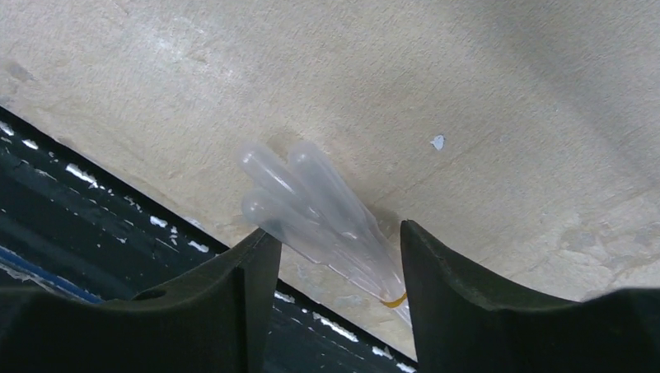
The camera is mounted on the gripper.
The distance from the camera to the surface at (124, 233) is 16.5 cm.
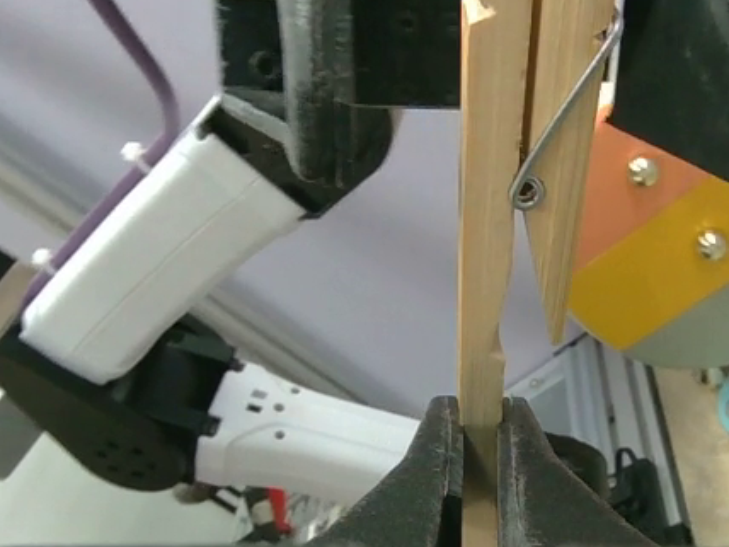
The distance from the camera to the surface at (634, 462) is 57.1 cm.
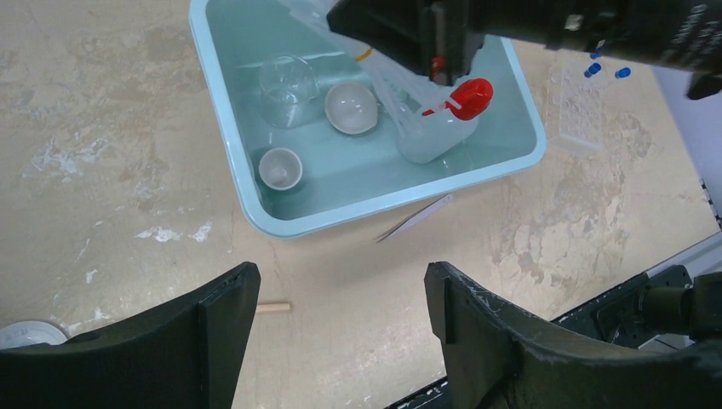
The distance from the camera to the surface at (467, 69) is 18.9 cm.
